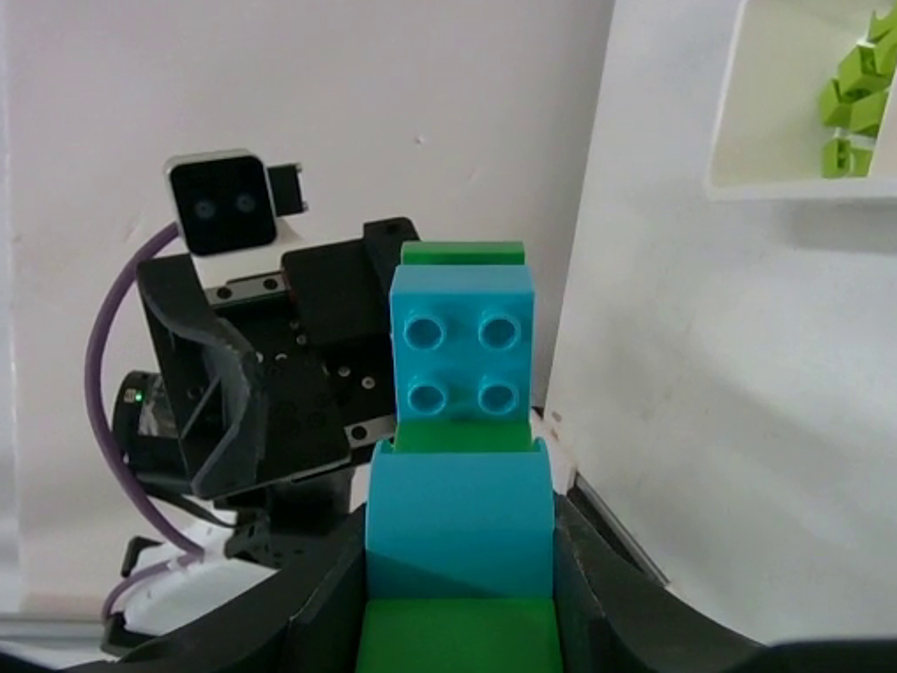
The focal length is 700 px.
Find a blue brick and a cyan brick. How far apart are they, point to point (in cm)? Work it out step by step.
Blue brick: at (459, 317), depth ≈ 15.3 cm
Cyan brick: at (459, 521), depth ≈ 12.2 cm
Offset across the image ≈ 4.0 cm
Depth offset = 15.3 - 12.2 = 3.1 cm
Distance = √(offset across the image² + depth offset²) = √(4.0² + 3.1²) = 5.1 cm
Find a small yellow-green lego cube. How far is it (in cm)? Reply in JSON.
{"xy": [836, 151], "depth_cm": 31.5}
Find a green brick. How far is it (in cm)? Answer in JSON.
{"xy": [495, 645], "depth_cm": 11.3}
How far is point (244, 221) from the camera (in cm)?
32.1
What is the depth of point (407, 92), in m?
0.703
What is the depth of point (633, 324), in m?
0.554
